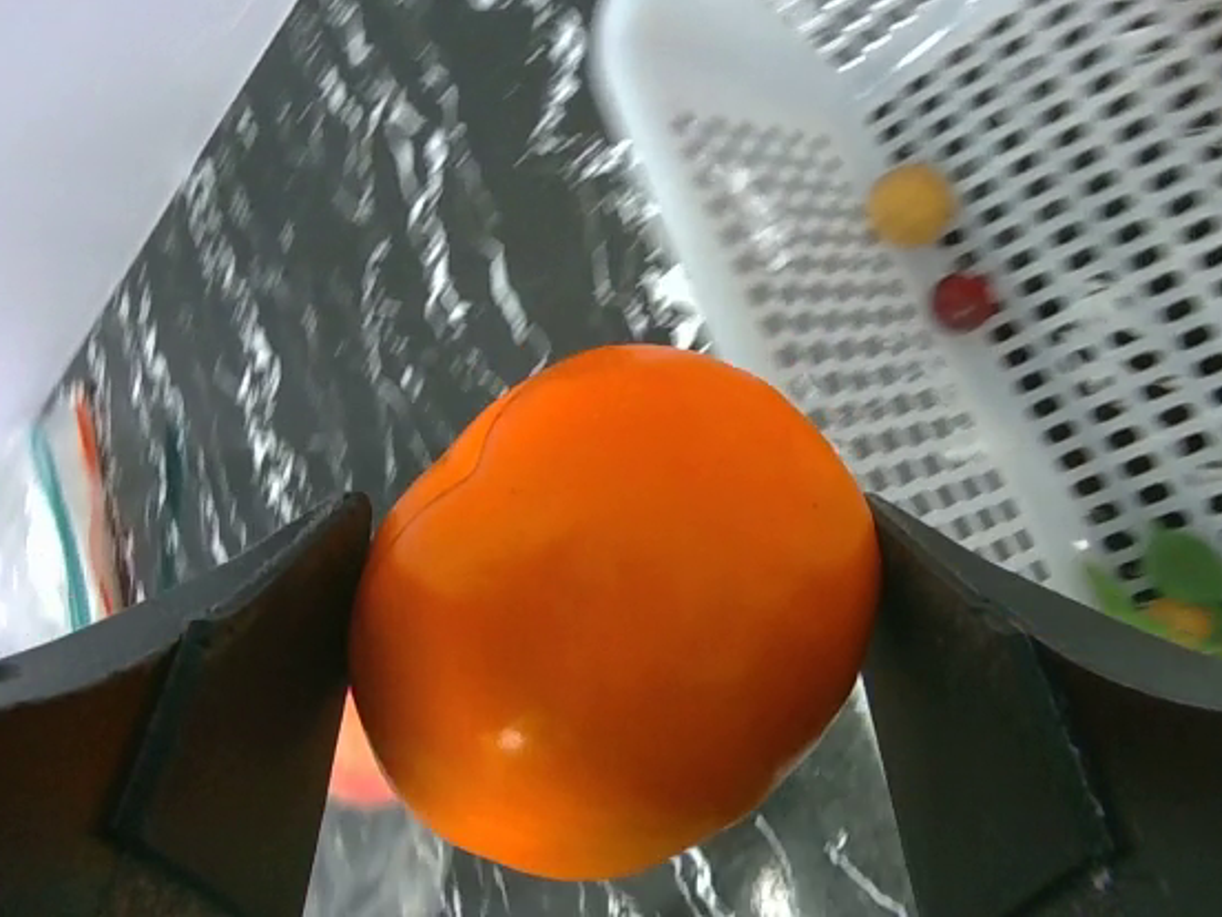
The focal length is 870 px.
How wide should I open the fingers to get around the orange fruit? approximately 7.3 centimetres
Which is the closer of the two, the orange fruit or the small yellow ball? the orange fruit
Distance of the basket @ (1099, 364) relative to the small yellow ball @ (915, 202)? approximately 7.9 centimetres
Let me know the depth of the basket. approximately 27.8 centimetres
